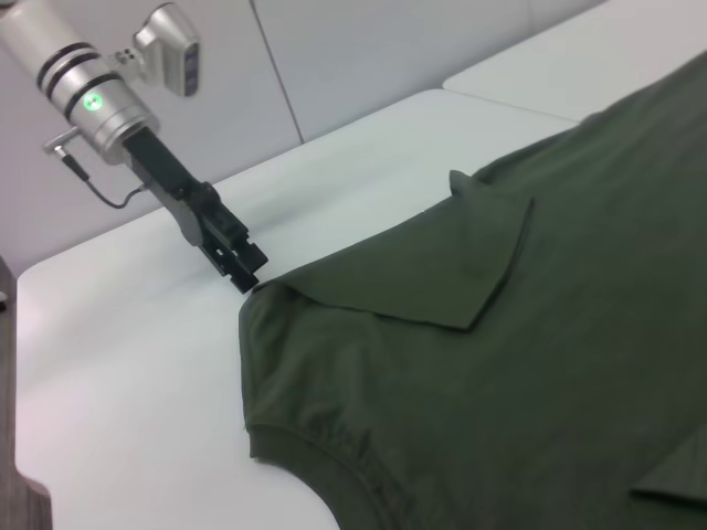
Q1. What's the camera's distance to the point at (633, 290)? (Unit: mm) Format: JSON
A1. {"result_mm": 442}

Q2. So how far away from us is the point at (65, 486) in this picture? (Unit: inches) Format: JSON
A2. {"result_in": 18.1}

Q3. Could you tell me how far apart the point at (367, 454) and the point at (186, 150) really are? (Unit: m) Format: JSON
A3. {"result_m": 0.609}

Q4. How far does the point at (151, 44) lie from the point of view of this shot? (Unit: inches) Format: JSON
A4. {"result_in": 22.5}

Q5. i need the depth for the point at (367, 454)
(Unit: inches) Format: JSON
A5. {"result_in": 15.2}

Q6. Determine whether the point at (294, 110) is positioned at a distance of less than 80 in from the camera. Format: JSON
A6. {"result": true}

